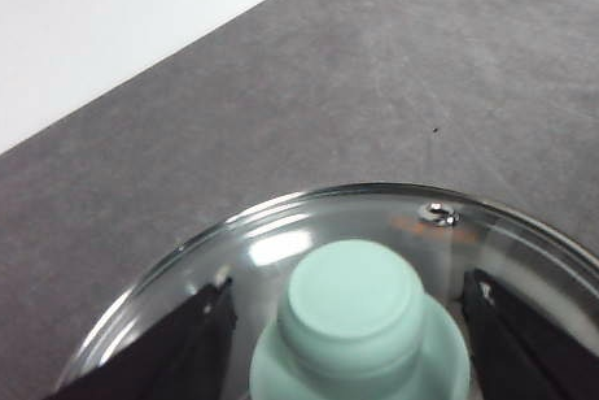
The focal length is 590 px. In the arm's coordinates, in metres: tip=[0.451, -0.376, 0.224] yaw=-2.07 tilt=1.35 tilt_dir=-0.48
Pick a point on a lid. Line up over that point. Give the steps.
Lid: pixel (447, 233)
Spot straight below the gripper: (354, 292)
Error right in the picture: about 0.027 m
Error up in the picture: about 0.060 m
Picture right, in the arm's axes = (cos(yaw), sin(yaw)) = (cos(-2.07), sin(-2.07)) = (-0.479, -0.878)
Picture up, in the arm's axes = (-sin(yaw), cos(yaw)) = (0.878, -0.479)
Move = error right * picture right + error up * picture up = 0.027 * (-0.479, -0.878) + 0.060 * (0.878, -0.479) = (0.040, -0.052) m
Target = tip + move = (0.451, -0.376) + (0.040, -0.052) = (0.491, -0.428) m
Distance to move = sqrt(0.040^2 + (-0.052)^2) = 0.066 m
Lined up already (within 0.02 m)? 0.066 >= 0.02, so no
